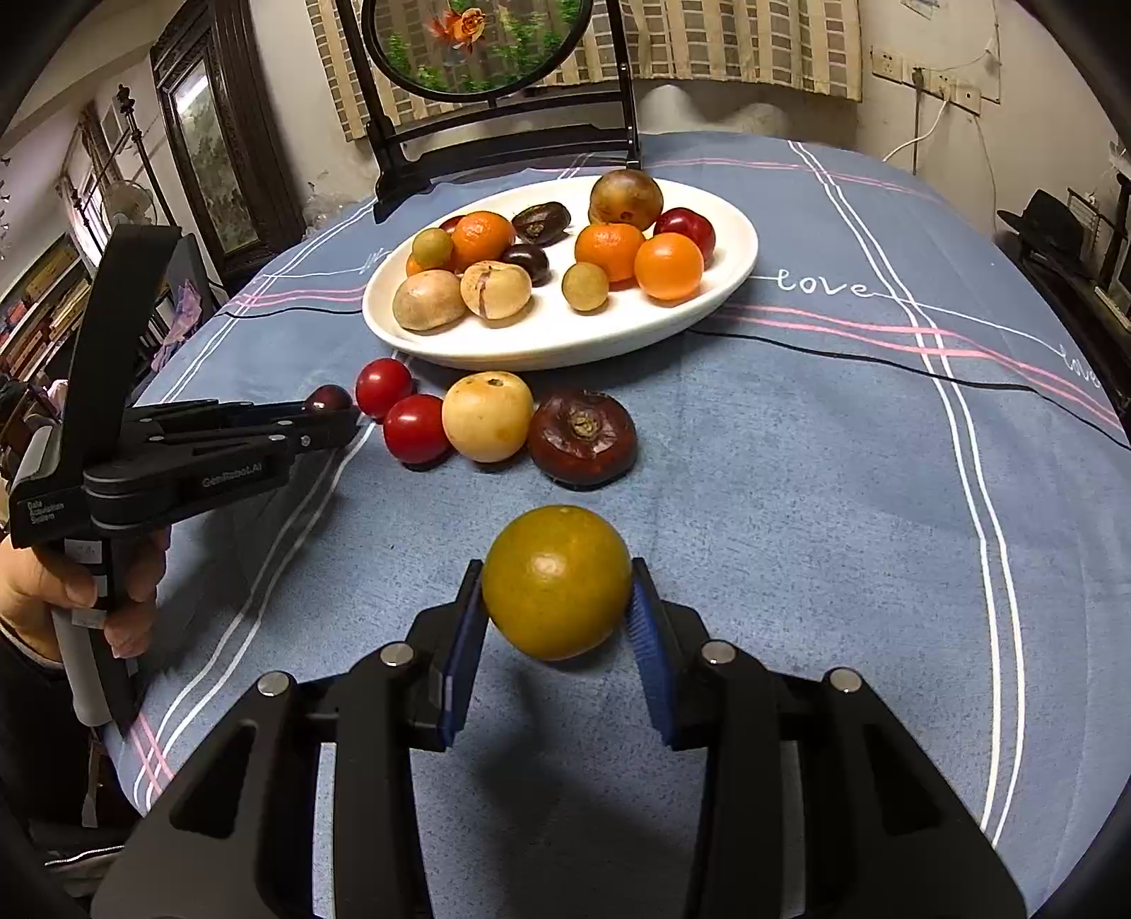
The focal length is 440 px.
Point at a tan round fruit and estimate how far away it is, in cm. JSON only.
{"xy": [488, 410], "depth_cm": 16.1}
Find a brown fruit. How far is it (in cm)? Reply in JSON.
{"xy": [626, 196], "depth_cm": 21.9}
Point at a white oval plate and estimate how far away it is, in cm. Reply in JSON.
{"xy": [555, 343], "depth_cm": 17.3}
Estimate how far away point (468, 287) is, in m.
0.23
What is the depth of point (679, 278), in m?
0.21
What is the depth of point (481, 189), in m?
0.45
